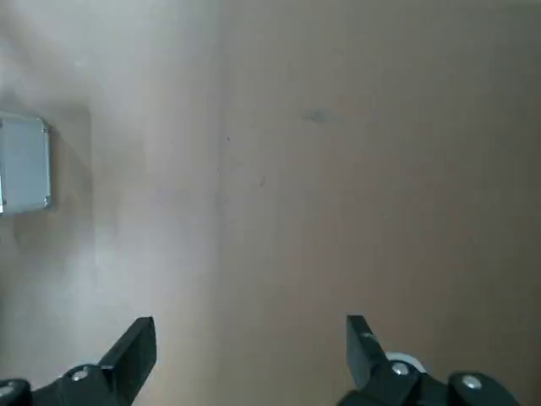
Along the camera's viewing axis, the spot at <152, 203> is twenty-four inches out.
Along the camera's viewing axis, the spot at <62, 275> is twenty-four inches out.
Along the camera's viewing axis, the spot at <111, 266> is twenty-four inches out.
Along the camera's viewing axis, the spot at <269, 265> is twenty-four inches out.
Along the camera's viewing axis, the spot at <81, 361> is twenty-five inches out.
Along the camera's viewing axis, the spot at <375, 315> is twenty-five inches out.
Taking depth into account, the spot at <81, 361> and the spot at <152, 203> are fourteen inches apart.
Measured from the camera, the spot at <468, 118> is twenty-three inches away.
